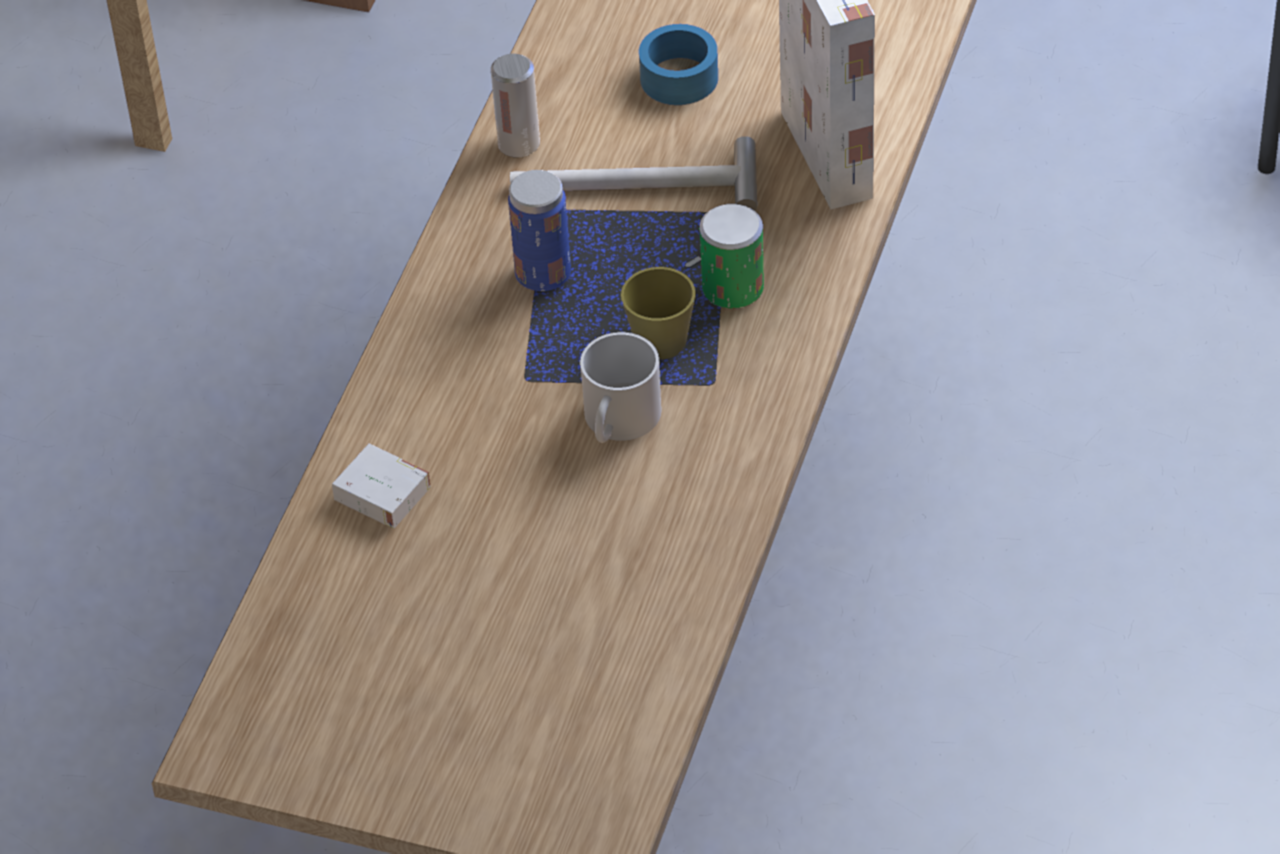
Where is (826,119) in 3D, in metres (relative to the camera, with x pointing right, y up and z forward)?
(0.223, 0.368, 4.442)

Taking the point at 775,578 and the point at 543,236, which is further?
the point at 775,578

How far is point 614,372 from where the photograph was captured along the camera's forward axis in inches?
170.81

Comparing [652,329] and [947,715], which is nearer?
[652,329]

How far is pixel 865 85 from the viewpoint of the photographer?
440.1 centimetres

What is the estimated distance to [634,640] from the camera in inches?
161.49

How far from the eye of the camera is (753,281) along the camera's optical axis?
4404mm

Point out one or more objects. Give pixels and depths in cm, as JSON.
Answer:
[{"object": "box", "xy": [830, 92], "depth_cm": 439.2}]

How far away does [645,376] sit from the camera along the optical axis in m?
4.330

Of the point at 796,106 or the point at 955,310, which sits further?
the point at 955,310

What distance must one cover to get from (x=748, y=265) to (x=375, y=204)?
152.1 centimetres

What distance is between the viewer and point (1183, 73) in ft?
19.402

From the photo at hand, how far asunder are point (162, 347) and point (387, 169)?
49.3 centimetres

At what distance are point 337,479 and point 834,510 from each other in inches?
49.70

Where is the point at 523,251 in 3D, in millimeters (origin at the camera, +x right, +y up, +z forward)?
(-139, 209, 4414)

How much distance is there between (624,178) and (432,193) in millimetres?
1284

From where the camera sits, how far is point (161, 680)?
16.990ft

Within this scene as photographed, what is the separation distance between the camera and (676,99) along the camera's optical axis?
4665mm
